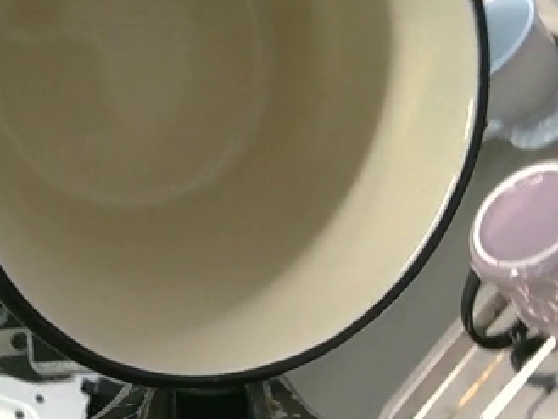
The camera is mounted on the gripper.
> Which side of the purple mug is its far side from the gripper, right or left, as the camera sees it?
right
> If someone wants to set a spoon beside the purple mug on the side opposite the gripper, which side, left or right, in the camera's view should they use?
right
